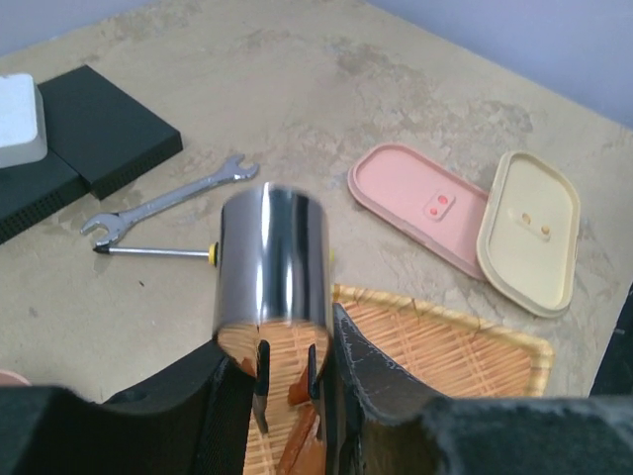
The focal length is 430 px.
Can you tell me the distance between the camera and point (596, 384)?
0.337 metres

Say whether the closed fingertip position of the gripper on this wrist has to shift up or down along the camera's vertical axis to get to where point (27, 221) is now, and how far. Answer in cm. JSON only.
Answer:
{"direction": "up", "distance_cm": 3.9}

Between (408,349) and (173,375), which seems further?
(408,349)

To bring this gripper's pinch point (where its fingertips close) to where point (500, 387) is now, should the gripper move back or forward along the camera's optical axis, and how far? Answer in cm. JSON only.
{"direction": "forward", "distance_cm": 13.5}

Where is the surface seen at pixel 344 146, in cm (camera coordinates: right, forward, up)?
(3.1, 47.2, 10.0)

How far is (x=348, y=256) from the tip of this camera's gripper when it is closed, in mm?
240

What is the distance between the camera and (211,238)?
38.1 cm

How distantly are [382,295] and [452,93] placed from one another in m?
0.355

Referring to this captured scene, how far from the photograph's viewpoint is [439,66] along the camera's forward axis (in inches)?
23.28

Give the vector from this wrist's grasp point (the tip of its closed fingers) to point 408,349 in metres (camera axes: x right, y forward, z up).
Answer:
(0.077, 0.168, -0.058)

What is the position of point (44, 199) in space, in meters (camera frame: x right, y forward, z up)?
(-0.233, 0.361, 0.033)

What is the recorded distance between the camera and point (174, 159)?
0.432 m

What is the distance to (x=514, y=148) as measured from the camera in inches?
19.81

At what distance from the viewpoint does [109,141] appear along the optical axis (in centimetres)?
40.4

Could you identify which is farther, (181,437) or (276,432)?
(276,432)

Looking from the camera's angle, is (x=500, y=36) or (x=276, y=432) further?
(x=500, y=36)

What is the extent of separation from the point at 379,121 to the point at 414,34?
0.229 m

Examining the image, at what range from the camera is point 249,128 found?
474 mm

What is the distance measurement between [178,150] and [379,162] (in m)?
0.209

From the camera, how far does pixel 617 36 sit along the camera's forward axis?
1.810 feet

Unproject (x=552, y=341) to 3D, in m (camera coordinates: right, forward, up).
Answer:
(0.199, 0.355, -0.088)

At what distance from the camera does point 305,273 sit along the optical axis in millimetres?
90

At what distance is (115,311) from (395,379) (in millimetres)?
303

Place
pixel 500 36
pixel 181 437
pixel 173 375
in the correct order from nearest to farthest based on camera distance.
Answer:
pixel 181 437 → pixel 173 375 → pixel 500 36

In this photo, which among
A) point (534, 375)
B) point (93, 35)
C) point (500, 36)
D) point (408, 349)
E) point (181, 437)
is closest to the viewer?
point (181, 437)

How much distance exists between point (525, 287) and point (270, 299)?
34.3 centimetres

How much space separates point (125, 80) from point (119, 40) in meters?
0.089
